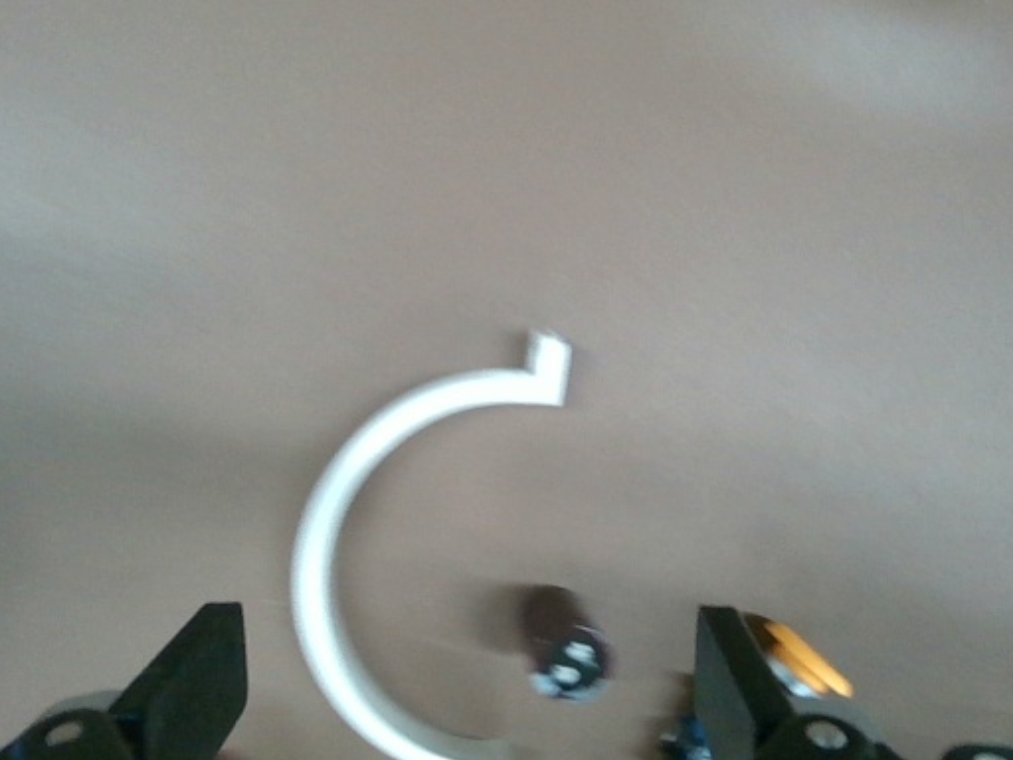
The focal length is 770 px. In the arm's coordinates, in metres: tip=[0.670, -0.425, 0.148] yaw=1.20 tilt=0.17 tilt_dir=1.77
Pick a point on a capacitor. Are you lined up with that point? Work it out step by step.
Capacitor: pixel (566, 650)
Spot straight below the gripper: (440, 510)
Offset right in the image ≈ 0.043 m
Offset up in the image ≈ -0.045 m
Image right, in the arm's axes = (cos(yaw), sin(yaw)) = (cos(1.20), sin(1.20)) = (0.362, 0.932)
Image up, in the arm's axes = (-sin(yaw), cos(yaw)) = (-0.932, 0.362)
Move = offset right × image right + offset up × image up = 0.043 × (0.362, 0.932) + (-0.045) × (-0.932, 0.362) = (0.058, 0.024) m
Goal = tip + move = (0.670, -0.425) + (0.058, 0.024) = (0.728, -0.401) m
Distance to move = √(0.058² + 0.024²) = 0.063 m
Lined up (within 0.02 m)? 0.063 ≥ 0.02, so no
